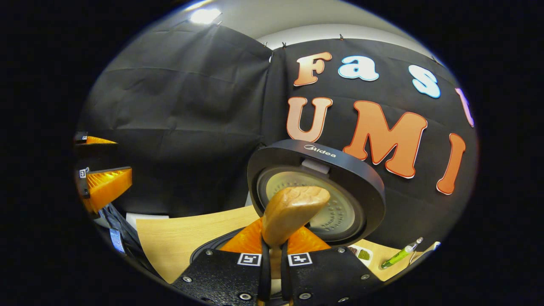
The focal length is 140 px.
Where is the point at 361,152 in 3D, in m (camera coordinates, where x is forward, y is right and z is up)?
(0.520, 0.398, 0.015)

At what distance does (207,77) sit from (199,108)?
0.23m

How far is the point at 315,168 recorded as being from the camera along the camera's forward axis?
123 millimetres

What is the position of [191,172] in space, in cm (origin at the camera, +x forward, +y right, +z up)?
(77.3, -54.1, -12.4)

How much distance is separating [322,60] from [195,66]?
832 mm

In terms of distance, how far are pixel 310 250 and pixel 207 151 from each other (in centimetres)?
84.2

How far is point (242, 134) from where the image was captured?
0.89 meters

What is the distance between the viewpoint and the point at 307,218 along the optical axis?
80 millimetres

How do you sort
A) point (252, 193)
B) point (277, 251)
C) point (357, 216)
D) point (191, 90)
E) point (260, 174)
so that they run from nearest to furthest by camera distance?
point (277, 251) < point (357, 216) < point (260, 174) < point (252, 193) < point (191, 90)

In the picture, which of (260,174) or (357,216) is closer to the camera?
(357,216)

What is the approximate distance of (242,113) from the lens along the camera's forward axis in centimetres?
86.0

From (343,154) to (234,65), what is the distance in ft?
3.18

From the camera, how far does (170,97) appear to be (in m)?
0.58

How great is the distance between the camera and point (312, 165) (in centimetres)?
12.5

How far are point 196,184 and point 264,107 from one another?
784 mm

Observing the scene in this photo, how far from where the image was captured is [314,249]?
76 mm

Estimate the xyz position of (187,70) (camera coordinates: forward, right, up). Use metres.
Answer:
(0.572, -0.562, 0.632)

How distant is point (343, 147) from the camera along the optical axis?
0.58 meters

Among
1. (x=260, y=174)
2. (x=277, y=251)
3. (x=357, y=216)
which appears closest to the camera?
(x=277, y=251)

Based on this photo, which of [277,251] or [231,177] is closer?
[277,251]

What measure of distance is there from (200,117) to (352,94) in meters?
0.87

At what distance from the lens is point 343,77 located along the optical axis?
546 mm

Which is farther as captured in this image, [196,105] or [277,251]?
[196,105]
